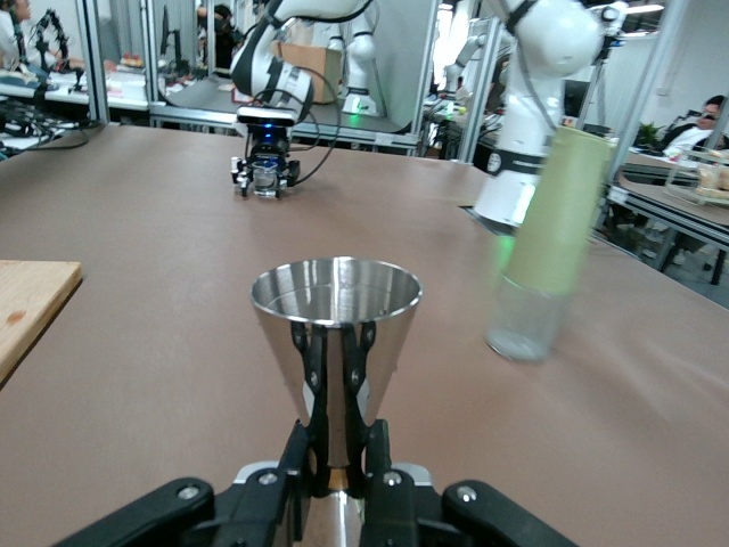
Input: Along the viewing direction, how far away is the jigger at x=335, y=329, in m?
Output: Its depth is about 0.103 m.
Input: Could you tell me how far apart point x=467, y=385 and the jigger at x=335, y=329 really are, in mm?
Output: It comes to 346 mm.
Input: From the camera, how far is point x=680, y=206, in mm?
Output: It's 1487 mm away.
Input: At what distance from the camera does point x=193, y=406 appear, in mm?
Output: 348 mm from the camera.
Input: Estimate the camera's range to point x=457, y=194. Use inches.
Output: Estimated at 44.9 in.
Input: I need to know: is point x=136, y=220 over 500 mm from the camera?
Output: yes
